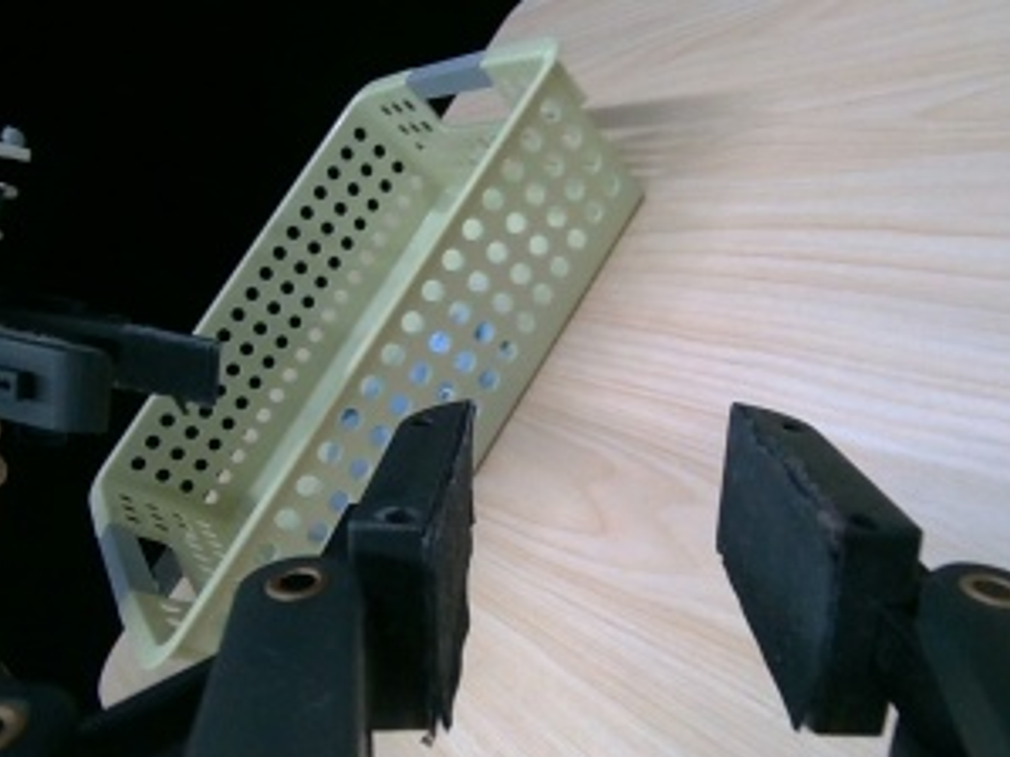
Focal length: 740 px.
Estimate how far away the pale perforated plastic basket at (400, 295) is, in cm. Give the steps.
Actual span ≈ 27.6 cm
Edge pixels: (156, 664), (560, 64)
Span in pixels = √((560 − 156)² + (664 − 64)²) = 723 px
Distance from the camera = focal length × actual span ÷ span in pixels = 740 × 27.6 ÷ 723 = 28.2 cm
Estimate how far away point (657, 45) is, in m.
0.41
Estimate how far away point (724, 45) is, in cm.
36.9
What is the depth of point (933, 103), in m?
0.26
